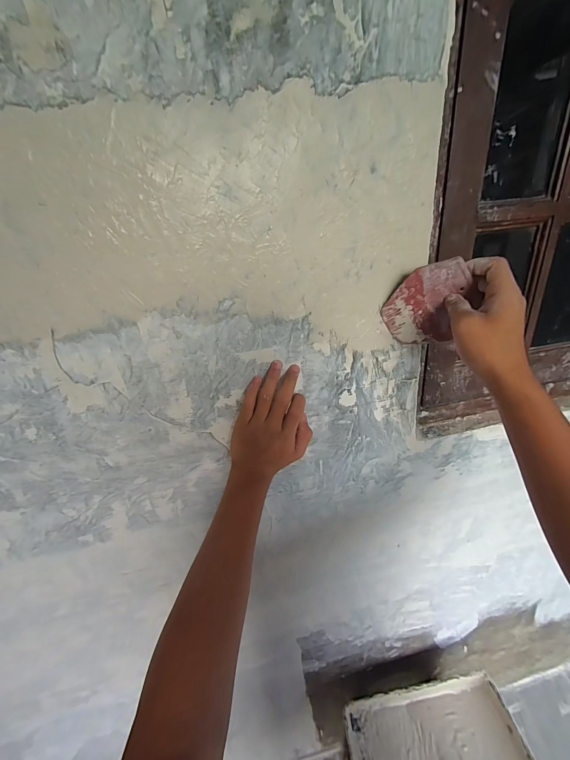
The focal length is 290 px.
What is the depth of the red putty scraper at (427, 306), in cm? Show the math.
Edges: (463, 259), (397, 341)
Physical size ≈ 12.7 cm
Apparent size = √((463 - 397)² + (341 - 259)²) = 105 px
Distance from the camera = focal length · physical size / apparent size = 290 · 12.7 / 105 = 35.1 cm
